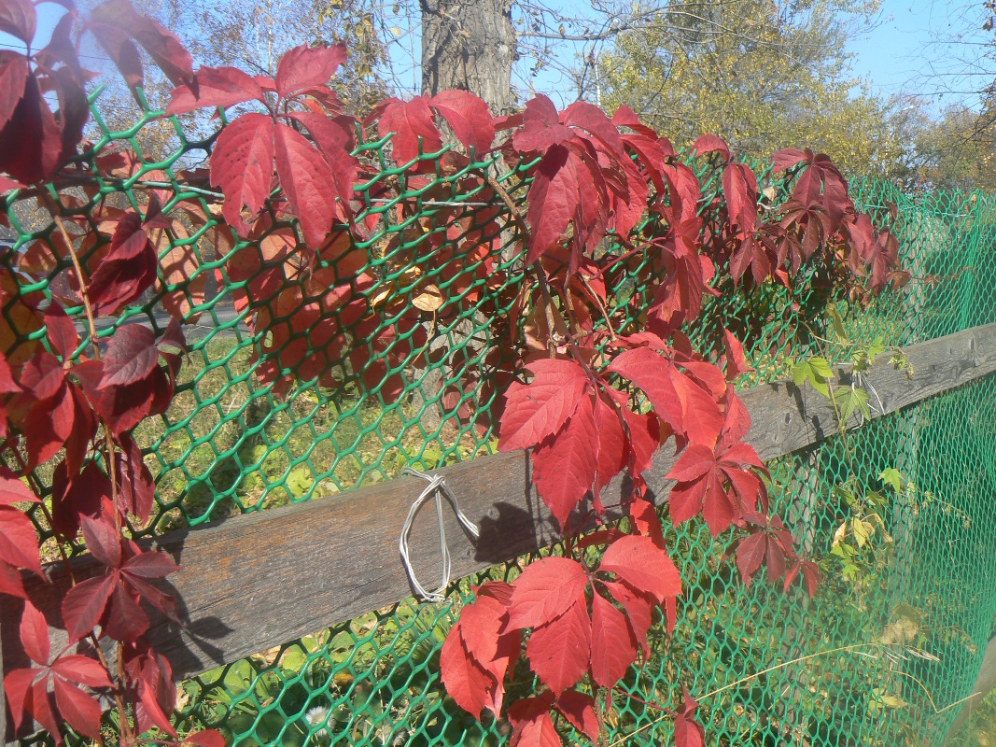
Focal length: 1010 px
Input: the white wire tie how wide
Output: 0.067m
Input: Compute the real length of the white wire tie.
Output: 0.109m
Input: If I'm looking through this camera, how far away is the white wire tie?
Output: 0.847m
